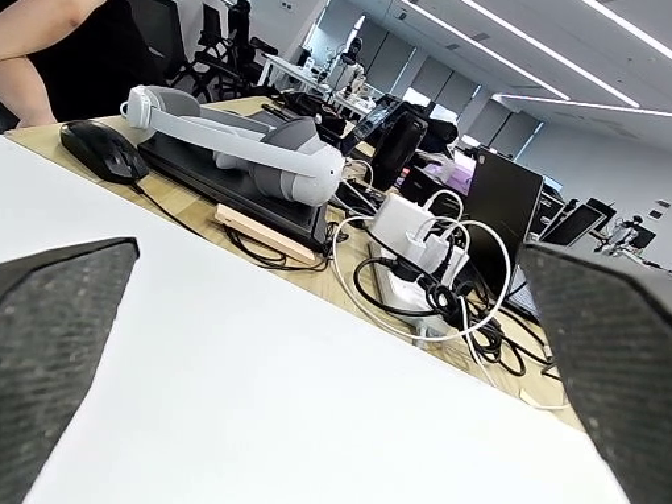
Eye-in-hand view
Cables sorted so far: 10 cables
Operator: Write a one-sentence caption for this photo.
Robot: A gripper's view of a cluttered desk in a bright, open office.
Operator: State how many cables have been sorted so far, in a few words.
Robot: 10 cables
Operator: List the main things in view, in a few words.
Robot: Mouse, VR headset, wooden bar, chargers, cables, laptop, office chairs
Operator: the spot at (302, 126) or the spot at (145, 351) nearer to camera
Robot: The spot at (145, 351) is in front.
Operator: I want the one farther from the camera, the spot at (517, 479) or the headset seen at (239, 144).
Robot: That's the headset seen at (239, 144).
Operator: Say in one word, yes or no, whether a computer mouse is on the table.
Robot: Yes
